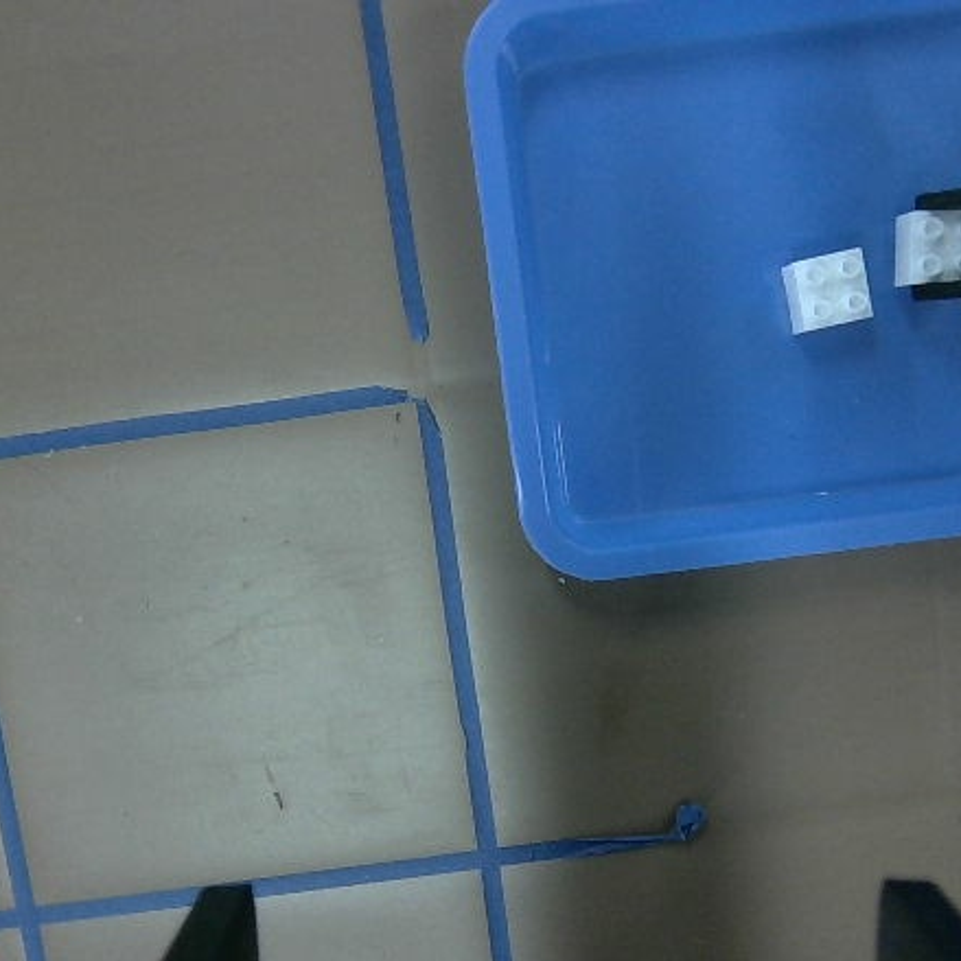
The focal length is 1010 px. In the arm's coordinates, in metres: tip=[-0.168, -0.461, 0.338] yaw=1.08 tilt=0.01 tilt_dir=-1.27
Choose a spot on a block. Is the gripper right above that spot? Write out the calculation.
Block: at (826, 285)
Where the gripper would land: (524, 565)
Error right in the image: about 0.139 m
Error up in the image: about 0.133 m
Image right, in the arm's axes = (cos(yaw), sin(yaw)) = (cos(1.08), sin(1.08)) = (0.471, 0.882)
Image up, in the arm's axes = (-sin(yaw), cos(yaw)) = (-0.882, 0.471)
Move = error right * image right + error up * image up = 0.139 * (0.471, 0.882) + 0.133 * (-0.882, 0.471) = (-0.052, 0.185) m
Target = tip + move = (-0.168, -0.461) + (-0.052, 0.185) = (-0.220, -0.276) m
Distance to move = sqrt((-0.052)^2 + 0.185^2) = 0.192 m
Lined up (within 0.02 m)? 0.192 >= 0.02, so no
